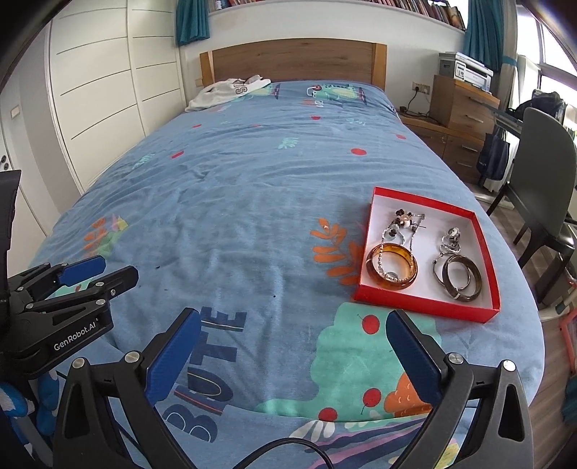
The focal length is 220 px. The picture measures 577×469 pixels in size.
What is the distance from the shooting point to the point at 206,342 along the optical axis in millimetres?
229

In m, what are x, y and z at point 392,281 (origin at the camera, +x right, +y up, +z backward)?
(0.128, -0.045, -0.265)

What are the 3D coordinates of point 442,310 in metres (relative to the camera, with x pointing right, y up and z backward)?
(0.179, -0.077, -0.216)

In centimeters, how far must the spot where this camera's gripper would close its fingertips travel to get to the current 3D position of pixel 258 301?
14.5

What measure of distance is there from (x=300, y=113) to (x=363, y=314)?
36.64 inches

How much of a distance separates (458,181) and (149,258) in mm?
743

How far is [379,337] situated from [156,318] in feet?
0.91

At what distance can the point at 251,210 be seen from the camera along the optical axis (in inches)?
14.78

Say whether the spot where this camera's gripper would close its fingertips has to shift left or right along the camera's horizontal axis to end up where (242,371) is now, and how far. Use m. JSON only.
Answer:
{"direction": "left", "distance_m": 0.057}

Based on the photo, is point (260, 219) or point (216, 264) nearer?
point (216, 264)

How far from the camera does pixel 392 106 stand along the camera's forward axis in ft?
3.88

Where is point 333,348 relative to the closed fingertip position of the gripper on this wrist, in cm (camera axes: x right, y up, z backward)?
(4.1, -7.3, -8.8)

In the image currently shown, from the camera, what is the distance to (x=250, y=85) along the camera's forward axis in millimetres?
1216

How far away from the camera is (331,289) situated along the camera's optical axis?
10.58 inches

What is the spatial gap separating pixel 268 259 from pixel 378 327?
6.60 inches

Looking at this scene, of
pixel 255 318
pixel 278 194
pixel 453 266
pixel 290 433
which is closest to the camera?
pixel 290 433

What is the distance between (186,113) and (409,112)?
172.4 centimetres

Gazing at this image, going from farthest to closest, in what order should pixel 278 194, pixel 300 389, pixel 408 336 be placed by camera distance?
pixel 278 194 → pixel 300 389 → pixel 408 336

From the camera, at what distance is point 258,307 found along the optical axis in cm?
25.7

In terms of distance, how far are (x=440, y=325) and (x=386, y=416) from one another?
0.12 metres

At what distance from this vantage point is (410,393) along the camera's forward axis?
17.0 centimetres

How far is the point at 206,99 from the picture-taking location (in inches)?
49.24

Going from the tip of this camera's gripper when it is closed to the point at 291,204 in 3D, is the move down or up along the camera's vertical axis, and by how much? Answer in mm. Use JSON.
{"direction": "up", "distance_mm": 110}

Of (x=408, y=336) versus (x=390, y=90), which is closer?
(x=408, y=336)

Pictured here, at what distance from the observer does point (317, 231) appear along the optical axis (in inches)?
13.19

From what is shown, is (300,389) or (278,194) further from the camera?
(278,194)

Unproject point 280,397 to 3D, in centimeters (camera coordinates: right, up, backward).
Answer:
(-1.4, -15.7, -19.1)
